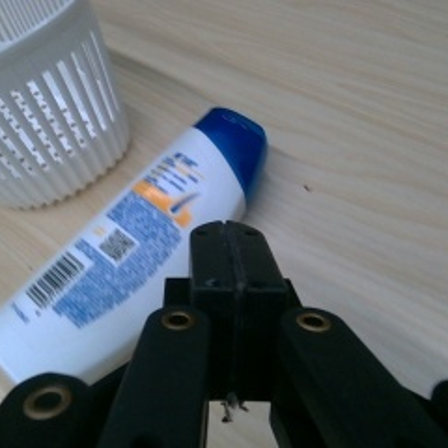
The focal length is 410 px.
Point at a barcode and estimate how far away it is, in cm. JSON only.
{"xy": [43, 292], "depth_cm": 17.6}
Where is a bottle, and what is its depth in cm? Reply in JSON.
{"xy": [66, 325], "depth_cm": 17.0}
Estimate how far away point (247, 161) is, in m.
0.204
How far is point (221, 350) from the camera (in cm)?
7.8
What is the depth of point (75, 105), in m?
0.201
